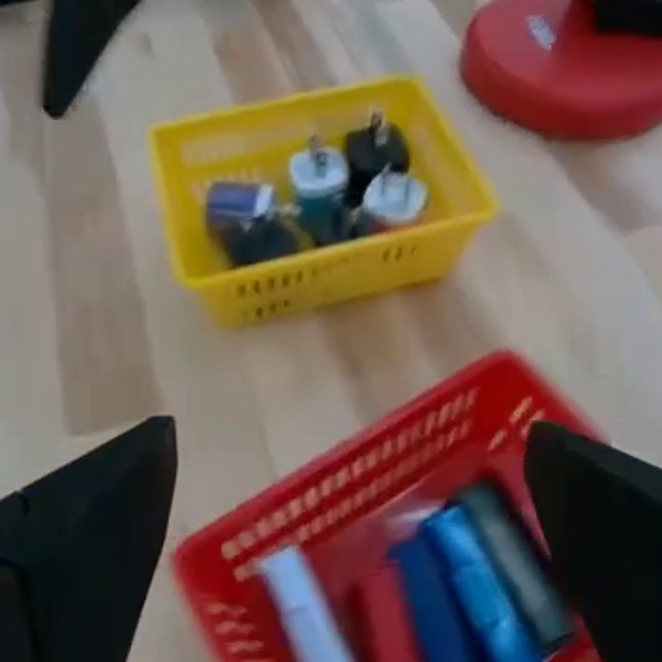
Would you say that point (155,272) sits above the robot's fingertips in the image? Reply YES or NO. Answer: YES.
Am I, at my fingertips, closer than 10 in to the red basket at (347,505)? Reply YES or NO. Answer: YES
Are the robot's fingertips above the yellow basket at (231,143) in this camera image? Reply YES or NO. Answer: NO.
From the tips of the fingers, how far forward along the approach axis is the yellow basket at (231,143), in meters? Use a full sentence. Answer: The approach depth from the fingertips to the yellow basket at (231,143) is about 0.258 m.
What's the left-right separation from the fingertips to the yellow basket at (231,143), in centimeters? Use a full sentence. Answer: I need to move sideways to line up with the yellow basket at (231,143), and the move is 4.6 cm left.
